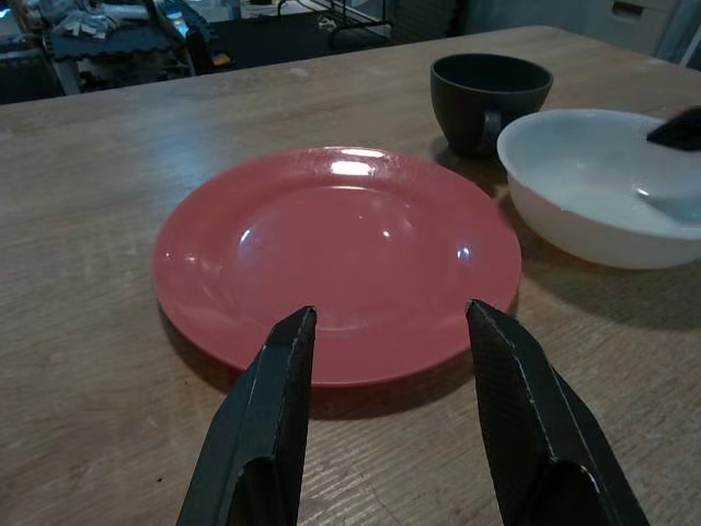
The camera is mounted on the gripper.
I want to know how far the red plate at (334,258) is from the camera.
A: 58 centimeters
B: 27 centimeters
B
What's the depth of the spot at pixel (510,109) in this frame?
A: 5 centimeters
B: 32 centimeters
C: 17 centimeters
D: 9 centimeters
B
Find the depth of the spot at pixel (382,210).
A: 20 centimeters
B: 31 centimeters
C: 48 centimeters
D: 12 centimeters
B
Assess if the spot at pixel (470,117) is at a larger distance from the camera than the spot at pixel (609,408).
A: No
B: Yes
B
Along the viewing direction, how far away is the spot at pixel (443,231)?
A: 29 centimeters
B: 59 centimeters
A
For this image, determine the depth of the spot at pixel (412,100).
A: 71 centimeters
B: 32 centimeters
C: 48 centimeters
C
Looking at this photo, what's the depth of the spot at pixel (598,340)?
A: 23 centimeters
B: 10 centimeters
A
